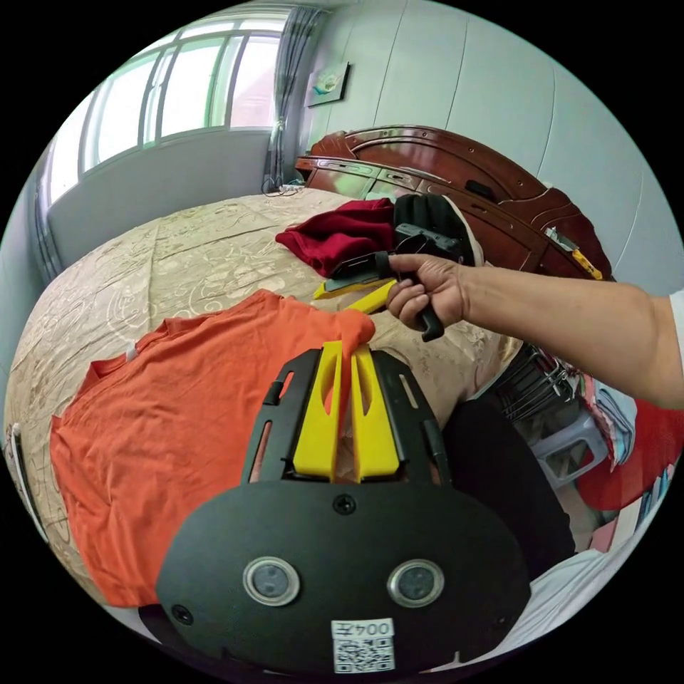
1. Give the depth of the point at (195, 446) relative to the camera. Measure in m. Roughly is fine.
Close to 0.25 m.
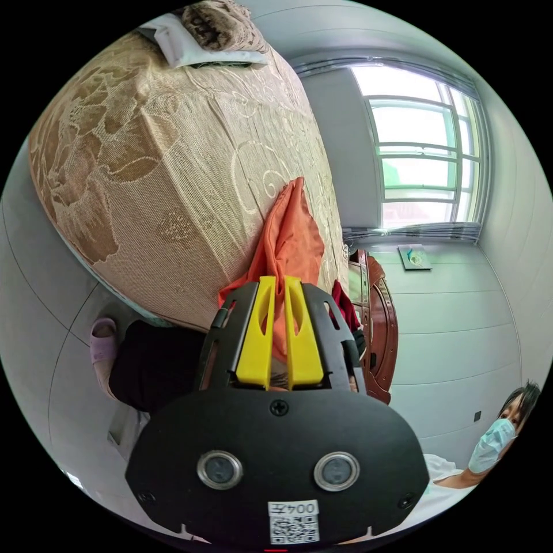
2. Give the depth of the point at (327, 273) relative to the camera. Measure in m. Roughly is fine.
Close to 1.02 m.
